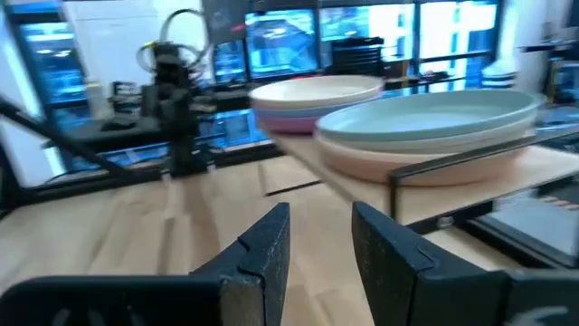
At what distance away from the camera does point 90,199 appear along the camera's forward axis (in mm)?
635

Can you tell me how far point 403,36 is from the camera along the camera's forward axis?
3.997m

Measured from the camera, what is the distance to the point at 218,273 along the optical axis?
0.057m

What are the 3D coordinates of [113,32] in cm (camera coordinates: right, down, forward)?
(-161.7, -117.2, 257.5)

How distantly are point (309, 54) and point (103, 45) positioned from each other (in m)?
2.212

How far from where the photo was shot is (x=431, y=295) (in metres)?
0.056

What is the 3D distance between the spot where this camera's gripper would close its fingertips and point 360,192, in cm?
12.1

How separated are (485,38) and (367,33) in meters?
2.070

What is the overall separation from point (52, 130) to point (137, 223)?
316mm

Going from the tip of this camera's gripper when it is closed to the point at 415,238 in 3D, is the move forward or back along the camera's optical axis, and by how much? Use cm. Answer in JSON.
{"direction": "back", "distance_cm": 3.4}

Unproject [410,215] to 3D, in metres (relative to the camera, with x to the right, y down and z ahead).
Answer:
(0.072, 0.032, 0.184)

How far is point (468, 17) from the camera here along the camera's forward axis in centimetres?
426.9

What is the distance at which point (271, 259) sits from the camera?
64 mm

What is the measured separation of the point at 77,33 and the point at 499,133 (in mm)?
3272

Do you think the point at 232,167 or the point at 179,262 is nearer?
the point at 179,262

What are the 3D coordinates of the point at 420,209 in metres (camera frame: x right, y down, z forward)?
(0.080, 0.029, 0.188)

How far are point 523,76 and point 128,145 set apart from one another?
541.4 centimetres

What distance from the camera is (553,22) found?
3978 mm

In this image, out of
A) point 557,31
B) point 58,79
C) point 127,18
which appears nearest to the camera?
point 127,18

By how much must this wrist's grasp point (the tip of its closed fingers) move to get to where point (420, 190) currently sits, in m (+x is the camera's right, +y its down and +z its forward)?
(0.078, 0.000, 0.100)

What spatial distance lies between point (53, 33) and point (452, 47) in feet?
16.296

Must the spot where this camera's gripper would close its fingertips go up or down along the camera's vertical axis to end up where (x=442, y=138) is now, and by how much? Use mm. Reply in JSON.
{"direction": "up", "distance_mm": 36}

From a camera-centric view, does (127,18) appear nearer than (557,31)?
Yes

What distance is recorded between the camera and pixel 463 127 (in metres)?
0.190

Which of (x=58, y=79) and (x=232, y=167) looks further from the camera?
(x=58, y=79)

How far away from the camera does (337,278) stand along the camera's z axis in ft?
1.134

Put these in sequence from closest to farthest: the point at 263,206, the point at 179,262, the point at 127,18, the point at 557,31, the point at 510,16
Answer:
1. the point at 179,262
2. the point at 263,206
3. the point at 127,18
4. the point at 557,31
5. the point at 510,16
